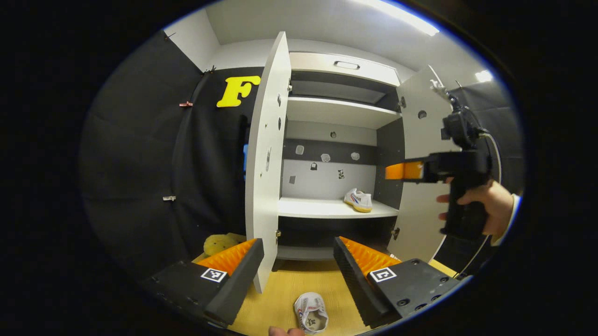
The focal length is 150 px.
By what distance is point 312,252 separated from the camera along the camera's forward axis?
0.477m

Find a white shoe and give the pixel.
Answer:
[311,318]

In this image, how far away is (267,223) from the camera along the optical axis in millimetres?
330

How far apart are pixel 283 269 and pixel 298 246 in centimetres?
14.7

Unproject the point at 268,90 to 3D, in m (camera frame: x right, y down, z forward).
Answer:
(-0.057, -0.168, 0.240)

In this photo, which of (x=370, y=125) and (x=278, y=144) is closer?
(x=278, y=144)

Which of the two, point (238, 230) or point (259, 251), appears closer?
point (259, 251)

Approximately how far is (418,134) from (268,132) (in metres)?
0.473

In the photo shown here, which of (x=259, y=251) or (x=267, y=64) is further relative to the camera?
(x=267, y=64)

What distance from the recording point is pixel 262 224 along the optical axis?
0.921 feet

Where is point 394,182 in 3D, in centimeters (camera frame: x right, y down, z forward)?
(40.4, 6.2, 53.8)

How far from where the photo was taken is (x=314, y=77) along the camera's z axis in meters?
0.523

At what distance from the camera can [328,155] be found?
74.0 cm

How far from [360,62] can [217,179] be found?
3.389ft

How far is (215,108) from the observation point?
0.788 m

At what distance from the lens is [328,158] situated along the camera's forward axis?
2.429 feet

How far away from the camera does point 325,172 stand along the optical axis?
0.743 metres

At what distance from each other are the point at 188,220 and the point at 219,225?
249 millimetres
